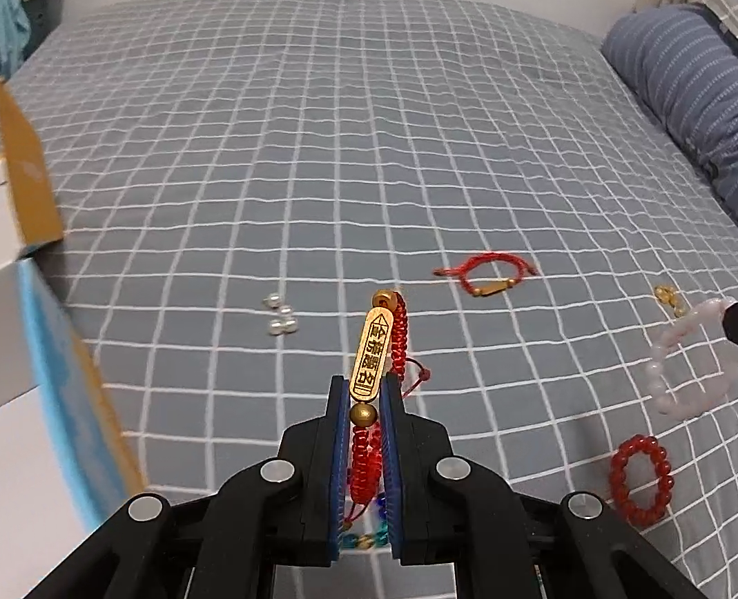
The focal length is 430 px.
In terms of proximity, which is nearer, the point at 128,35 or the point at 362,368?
the point at 362,368

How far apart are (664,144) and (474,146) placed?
1.660 ft

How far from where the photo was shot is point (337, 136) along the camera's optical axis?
1.715 ft

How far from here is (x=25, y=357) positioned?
23.0cm

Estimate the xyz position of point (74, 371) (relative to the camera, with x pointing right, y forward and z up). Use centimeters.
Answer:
(-17.4, 20.6, -4.4)

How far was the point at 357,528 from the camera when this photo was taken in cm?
24.0

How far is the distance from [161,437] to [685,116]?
0.996 meters

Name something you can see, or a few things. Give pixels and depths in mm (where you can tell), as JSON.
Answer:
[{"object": "bed", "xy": [365, 127], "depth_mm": 546}, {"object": "red cord bracelet", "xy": [393, 334]}]

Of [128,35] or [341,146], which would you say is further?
[128,35]

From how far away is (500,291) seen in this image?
376 mm

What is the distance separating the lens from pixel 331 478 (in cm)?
7.8

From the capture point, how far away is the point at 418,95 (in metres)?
0.630

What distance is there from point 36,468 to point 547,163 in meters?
0.684

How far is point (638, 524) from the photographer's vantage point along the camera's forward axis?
0.242 m

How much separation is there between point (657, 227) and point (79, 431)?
2.153 feet

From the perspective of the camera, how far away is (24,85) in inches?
22.99

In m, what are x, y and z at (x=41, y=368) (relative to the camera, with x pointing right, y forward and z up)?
(-0.154, 0.155, -0.033)

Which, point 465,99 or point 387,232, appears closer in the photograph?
point 387,232
